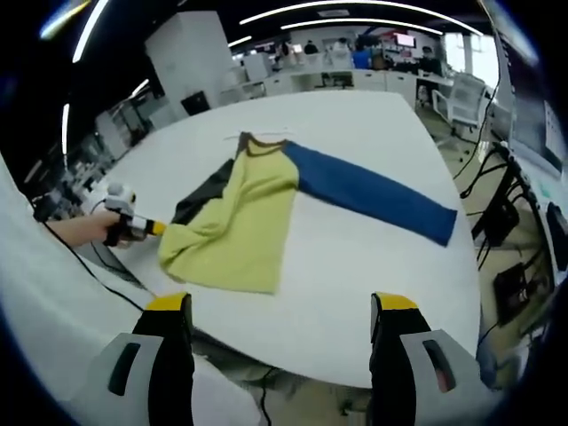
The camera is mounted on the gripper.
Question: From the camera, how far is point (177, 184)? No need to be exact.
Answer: Around 53 cm

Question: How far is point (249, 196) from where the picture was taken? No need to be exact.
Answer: Around 38 cm

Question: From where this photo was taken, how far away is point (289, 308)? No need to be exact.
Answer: Around 22 cm

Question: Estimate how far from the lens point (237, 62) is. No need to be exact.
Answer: Around 263 cm

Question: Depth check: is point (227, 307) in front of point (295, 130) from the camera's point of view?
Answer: Yep

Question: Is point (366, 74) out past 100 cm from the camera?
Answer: Yep

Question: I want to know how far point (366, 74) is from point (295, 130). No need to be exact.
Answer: Around 189 cm

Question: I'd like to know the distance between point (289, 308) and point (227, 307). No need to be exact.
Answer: Around 9 cm

